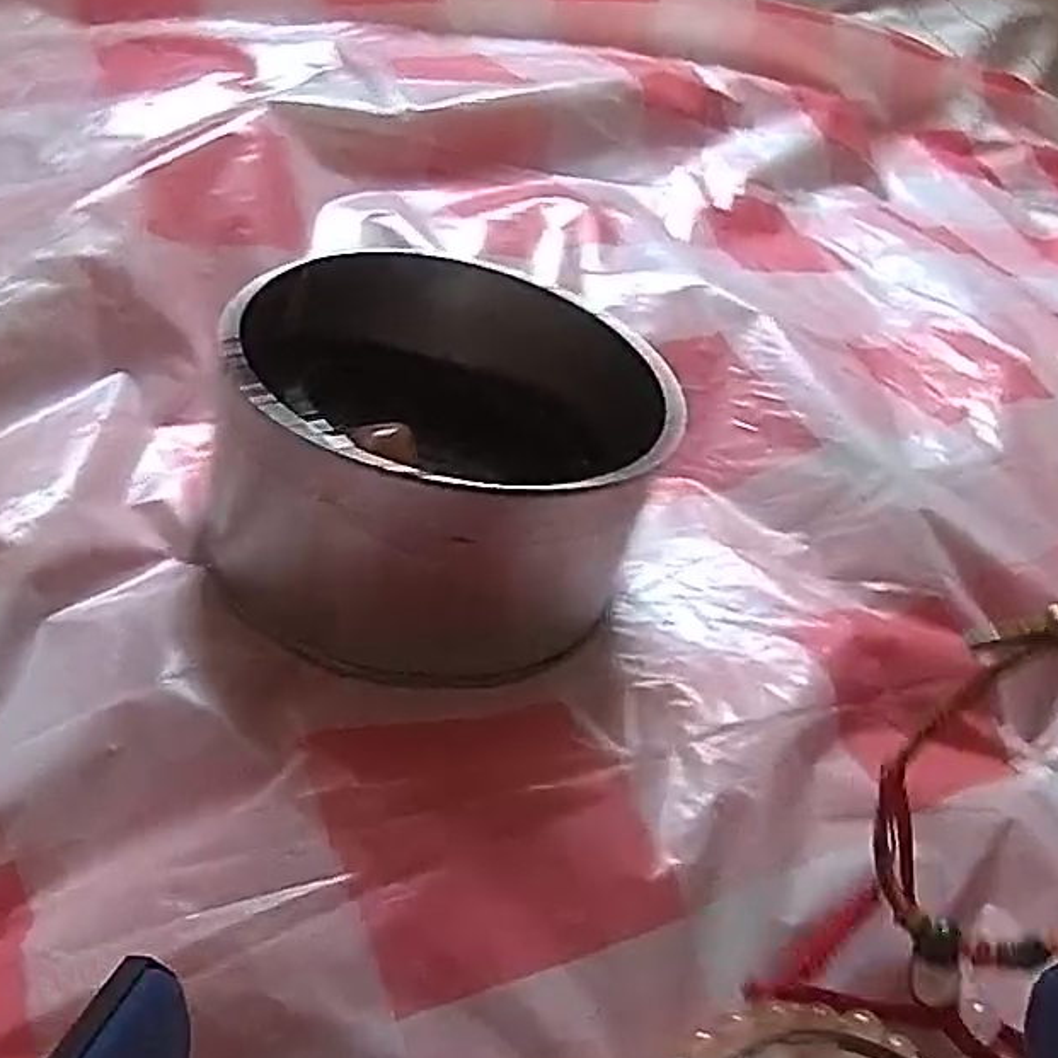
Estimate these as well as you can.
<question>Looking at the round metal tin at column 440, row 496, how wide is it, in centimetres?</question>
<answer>8 centimetres</answer>
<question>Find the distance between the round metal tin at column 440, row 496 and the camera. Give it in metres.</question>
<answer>0.18 metres</answer>
